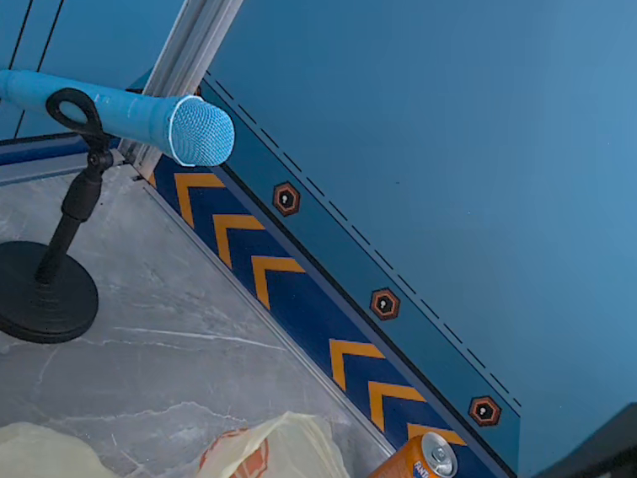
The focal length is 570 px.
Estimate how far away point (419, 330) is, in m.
0.814
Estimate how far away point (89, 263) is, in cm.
65.3
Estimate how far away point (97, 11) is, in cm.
63.1
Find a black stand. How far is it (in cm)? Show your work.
Position in the image: (31, 289)
Opposite edges: (13, 337), (105, 133)
Size in the image = √((105 - 13)² + (337 - 133)²) = 224 px
Actual size ≈ 20.4 cm
Depth = focal length · actual size / size in the image = 570 · 20.4 / 224 = 51.9 cm
